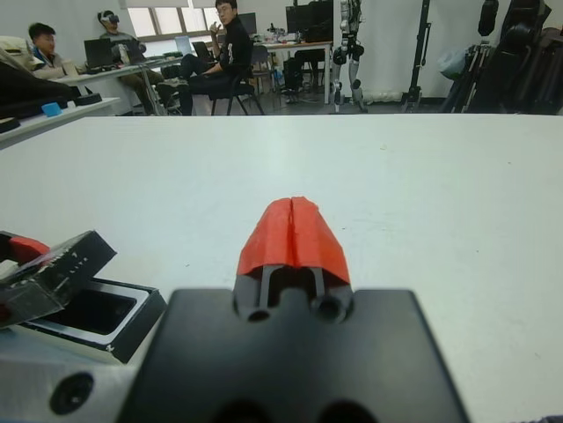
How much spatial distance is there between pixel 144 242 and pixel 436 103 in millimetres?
3109

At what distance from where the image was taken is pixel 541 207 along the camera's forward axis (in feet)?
0.872

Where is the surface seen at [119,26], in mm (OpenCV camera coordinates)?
(-1890, -2226, 2841)

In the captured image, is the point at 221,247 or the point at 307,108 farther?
the point at 307,108

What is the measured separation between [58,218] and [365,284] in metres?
0.373

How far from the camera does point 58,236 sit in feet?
0.965

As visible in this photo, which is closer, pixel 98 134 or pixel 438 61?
pixel 98 134

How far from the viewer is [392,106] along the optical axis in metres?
2.733

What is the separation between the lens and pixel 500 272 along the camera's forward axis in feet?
0.665

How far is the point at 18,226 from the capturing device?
32.1 cm

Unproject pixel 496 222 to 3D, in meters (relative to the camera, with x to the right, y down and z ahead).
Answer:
(0.200, -0.006, 0.253)

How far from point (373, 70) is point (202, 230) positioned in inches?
117.02

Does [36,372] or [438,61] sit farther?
[438,61]

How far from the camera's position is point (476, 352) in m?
0.156

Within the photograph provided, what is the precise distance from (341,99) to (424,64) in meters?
0.807

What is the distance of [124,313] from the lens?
0.177m

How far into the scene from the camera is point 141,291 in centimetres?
19.2
